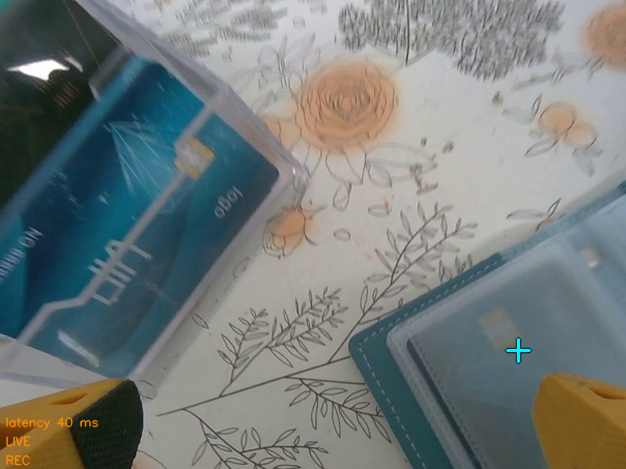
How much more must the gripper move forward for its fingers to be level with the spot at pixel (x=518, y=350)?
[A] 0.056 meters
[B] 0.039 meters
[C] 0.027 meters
[C]
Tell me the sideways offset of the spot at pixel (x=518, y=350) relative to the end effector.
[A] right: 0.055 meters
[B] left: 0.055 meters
[A]
